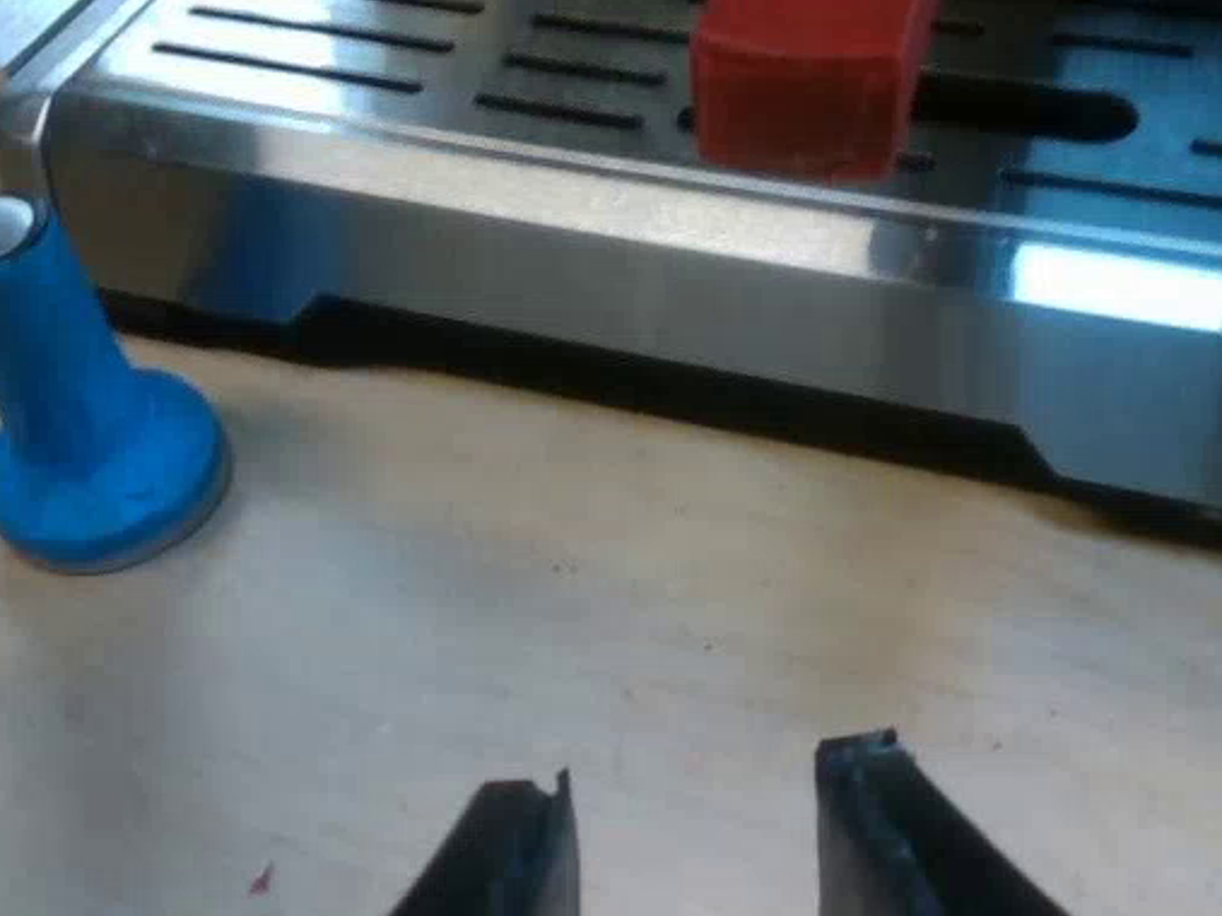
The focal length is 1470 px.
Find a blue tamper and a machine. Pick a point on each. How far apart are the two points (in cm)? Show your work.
Blue tamper: at (73, 391), depth ≈ 28.9 cm
Machine: at (664, 271), depth ≈ 28.6 cm
Offset across the image ≈ 11.7 cm
Depth offset = 28.9 - 28.6 = 0.3 cm
Total distance = sqrt(offset across the image^2 + depth offset^2) = sqrt(11.7^2 + 0.3^2) = 11.7 cm
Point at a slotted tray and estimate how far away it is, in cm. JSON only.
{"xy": [350, 42], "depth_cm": 32.6}
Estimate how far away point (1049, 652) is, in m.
0.28
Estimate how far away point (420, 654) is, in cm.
28.9
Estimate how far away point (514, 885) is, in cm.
9.1
